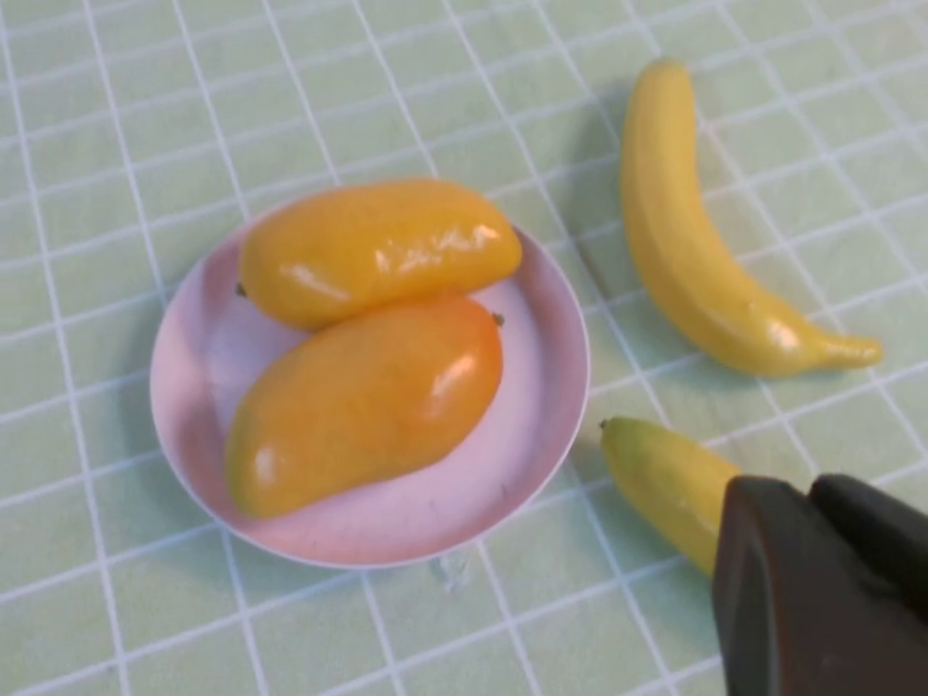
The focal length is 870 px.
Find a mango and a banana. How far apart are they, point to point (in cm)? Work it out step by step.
Mango: at (342, 253), depth ≈ 34.4 cm
Banana: at (717, 305), depth ≈ 35.6 cm
Difference across the image ≈ 15.1 cm
Depth difference = 35.6 - 34.4 = 1.2 cm
Straight-line distance = √(difference across the image² + depth difference²) = √(15.1² + 1.2²) = 15.1 cm
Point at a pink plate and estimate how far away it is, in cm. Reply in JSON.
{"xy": [213, 344], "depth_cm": 38.7}
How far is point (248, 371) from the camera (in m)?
0.38
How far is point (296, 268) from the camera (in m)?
0.34
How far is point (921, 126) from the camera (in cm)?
43.4
